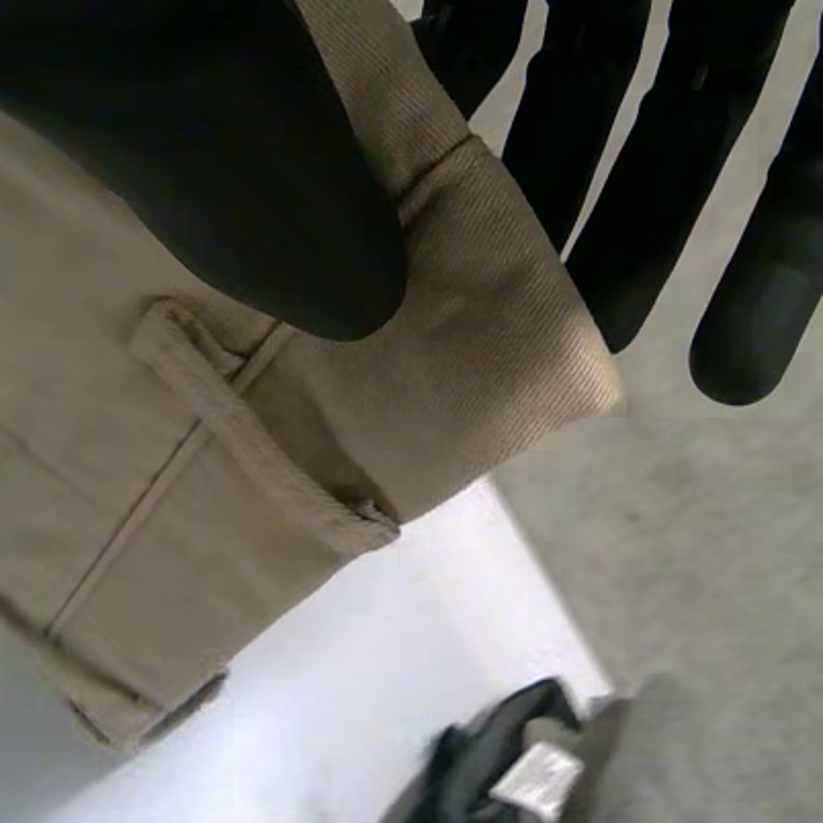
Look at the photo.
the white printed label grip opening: 1.2 inches
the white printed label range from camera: 16.4 inches
